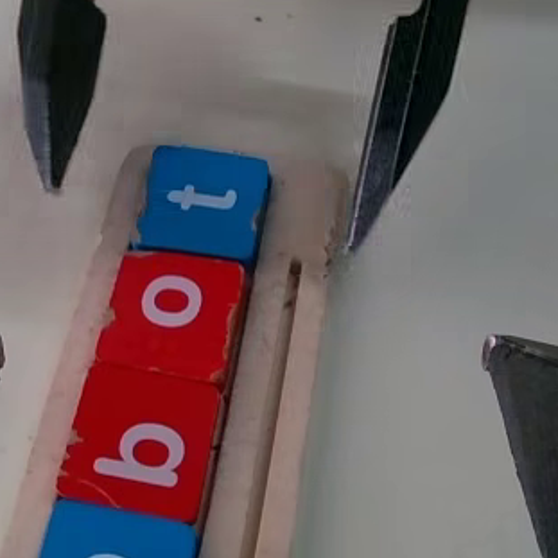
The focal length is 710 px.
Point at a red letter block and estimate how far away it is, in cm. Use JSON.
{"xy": [174, 304], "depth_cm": 17.0}
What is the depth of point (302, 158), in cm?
20.0
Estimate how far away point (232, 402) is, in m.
0.164
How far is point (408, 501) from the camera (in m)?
0.155
